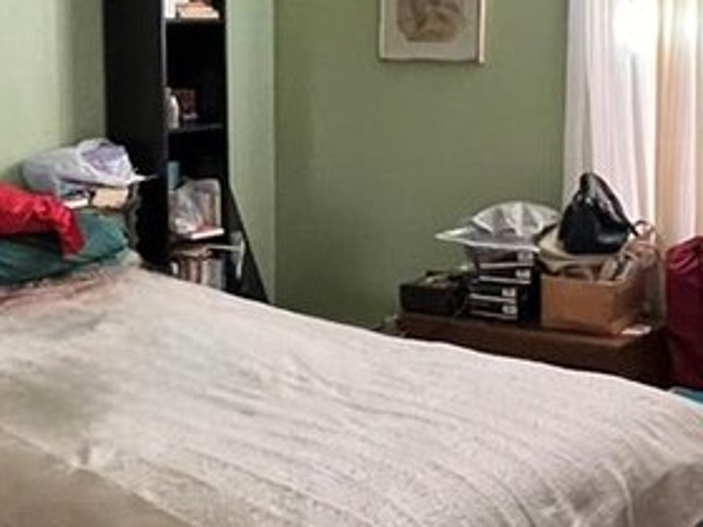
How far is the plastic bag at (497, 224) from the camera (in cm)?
355.7
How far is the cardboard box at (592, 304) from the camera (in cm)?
323.4
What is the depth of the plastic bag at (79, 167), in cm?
369.9
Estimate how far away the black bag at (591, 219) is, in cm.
331.8
